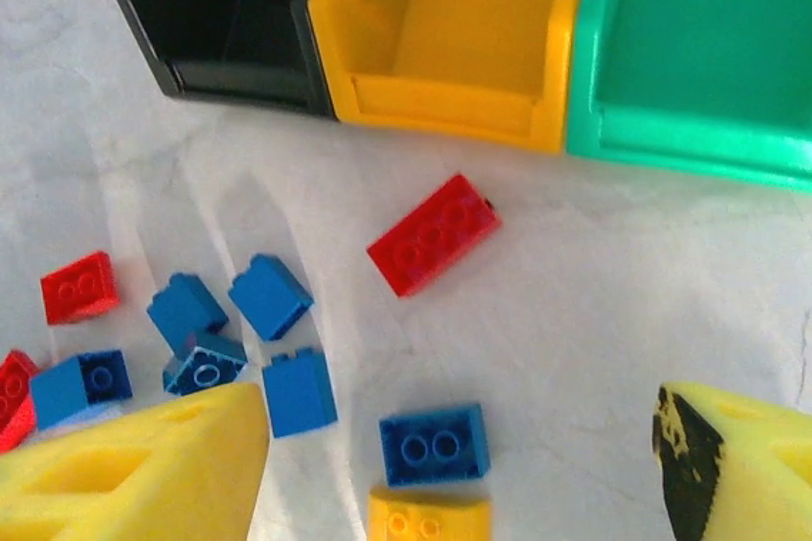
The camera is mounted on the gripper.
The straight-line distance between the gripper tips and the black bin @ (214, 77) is 28.5 centimeters.
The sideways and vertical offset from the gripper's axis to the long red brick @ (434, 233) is 1.0 centimeters left and 6.9 centimeters down.
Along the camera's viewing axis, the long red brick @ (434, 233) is 28.6 centimeters out.
